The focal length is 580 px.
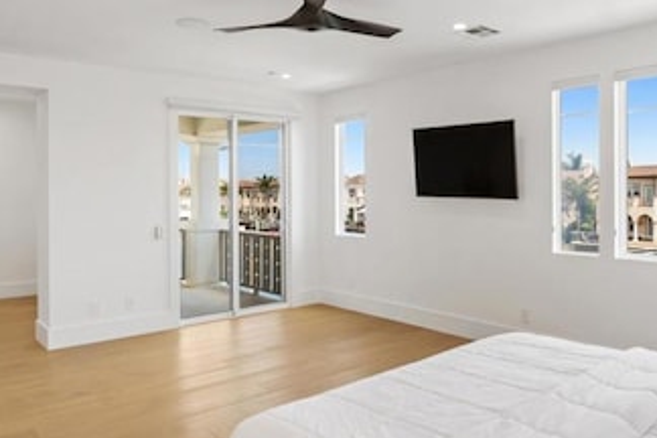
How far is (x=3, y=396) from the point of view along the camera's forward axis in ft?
14.2

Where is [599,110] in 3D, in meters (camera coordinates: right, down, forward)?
(2.23, -0.89, 4.53)

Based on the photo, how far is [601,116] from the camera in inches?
177

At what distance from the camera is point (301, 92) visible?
23.5 ft

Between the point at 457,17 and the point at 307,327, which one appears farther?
the point at 307,327

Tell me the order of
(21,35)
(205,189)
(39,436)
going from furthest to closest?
(205,189), (21,35), (39,436)

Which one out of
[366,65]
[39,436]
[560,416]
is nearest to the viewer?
[560,416]

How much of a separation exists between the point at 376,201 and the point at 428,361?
3955 millimetres

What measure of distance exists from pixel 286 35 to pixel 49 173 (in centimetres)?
264

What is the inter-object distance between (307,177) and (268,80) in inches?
55.2

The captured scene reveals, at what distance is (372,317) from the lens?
6.62m

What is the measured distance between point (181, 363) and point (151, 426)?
4.26ft

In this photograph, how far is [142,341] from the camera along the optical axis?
227 inches

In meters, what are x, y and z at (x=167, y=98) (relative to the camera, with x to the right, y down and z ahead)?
(-1.67, -1.28, 6.16)

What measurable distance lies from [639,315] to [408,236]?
100 inches

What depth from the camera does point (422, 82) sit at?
5.99m

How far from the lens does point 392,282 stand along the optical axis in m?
6.51

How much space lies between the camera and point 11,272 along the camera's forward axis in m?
8.16

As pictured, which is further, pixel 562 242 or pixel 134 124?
pixel 134 124

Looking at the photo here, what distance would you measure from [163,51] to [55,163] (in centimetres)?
149

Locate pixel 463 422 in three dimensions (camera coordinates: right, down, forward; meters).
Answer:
(0.49, 0.72, 2.07)

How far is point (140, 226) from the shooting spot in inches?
241

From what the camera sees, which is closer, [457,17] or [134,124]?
[457,17]
